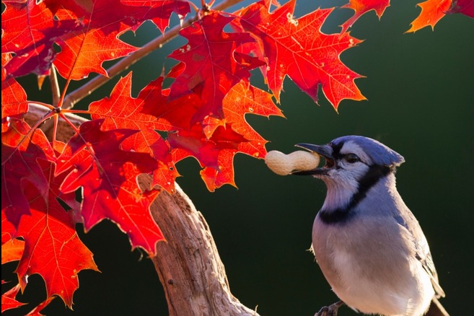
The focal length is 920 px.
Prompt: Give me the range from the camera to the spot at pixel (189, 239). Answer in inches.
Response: About 22.6 inches.

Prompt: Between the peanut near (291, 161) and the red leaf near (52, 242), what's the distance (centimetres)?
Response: Close to 16.1 centimetres.

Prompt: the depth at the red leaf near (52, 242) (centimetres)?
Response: 49.4 centimetres from the camera.

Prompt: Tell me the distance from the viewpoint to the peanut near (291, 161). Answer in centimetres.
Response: Depth: 58.0 centimetres.

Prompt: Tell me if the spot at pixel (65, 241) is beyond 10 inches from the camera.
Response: Yes

